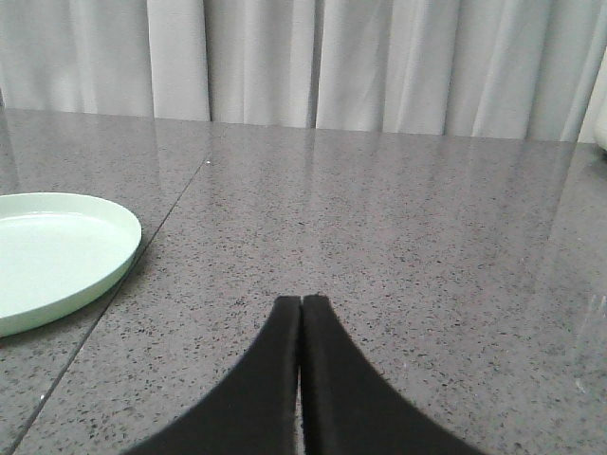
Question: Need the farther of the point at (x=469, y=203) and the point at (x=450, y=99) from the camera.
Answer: point at (x=450, y=99)

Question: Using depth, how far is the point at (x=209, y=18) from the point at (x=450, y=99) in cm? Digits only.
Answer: 40.7

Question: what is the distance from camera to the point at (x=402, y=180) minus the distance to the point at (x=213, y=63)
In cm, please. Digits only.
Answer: -20.7

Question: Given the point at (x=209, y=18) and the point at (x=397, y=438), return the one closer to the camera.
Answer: point at (x=397, y=438)

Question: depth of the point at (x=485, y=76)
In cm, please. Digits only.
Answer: 74.8

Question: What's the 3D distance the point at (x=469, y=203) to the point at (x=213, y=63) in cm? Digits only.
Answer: 47.8

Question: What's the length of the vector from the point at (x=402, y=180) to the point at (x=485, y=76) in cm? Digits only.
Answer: 31.2

